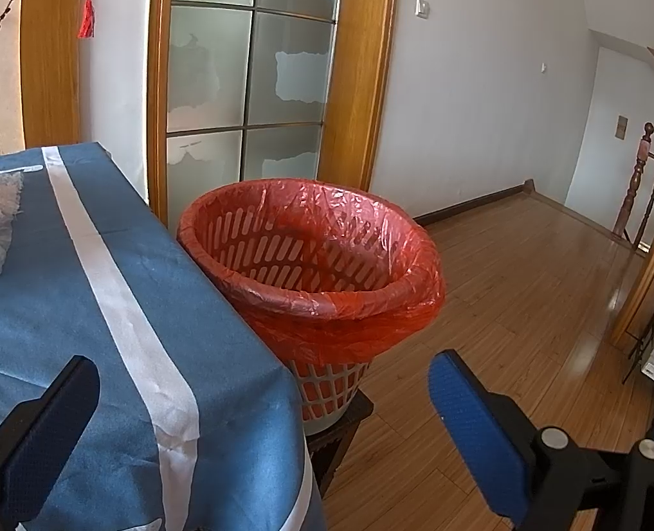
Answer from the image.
Quick one: depth of the spot at <584, 69>?
The distance between the lens and the spot at <584, 69> is 3.75m.
Quick one: depth of the spot at <275, 89>?
The distance between the lens and the spot at <275, 89> is 1.58m.
Quick one: depth of the spot at <161, 265>?
The distance between the lens and the spot at <161, 265> is 0.31m.
Quick one: depth of the spot at <485, 170>?
The distance between the lens and the spot at <485, 170> is 2.68m.
Quick one: depth of the spot at <566, 20>?
The distance between the lens and the spot at <566, 20> is 2.82m.
Quick one: depth of the spot at <447, 200>?
The distance between the lens and the spot at <447, 200> is 2.47m.
What's the camera depth reading for the spot at <564, 227>?
Judging by eye, the spot at <564, 227> is 2.97m from the camera.
